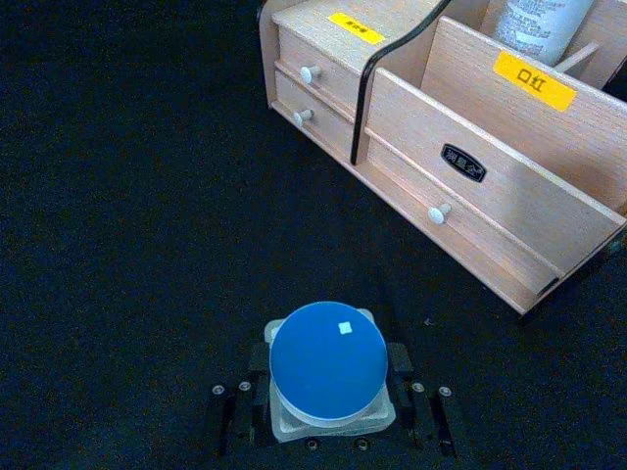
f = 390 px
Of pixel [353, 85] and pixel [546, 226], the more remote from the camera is pixel [353, 85].
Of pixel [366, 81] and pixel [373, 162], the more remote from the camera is pixel [373, 162].
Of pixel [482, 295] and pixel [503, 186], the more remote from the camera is pixel [482, 295].
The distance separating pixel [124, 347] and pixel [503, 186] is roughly 239mm.
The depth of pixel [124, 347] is 231mm.
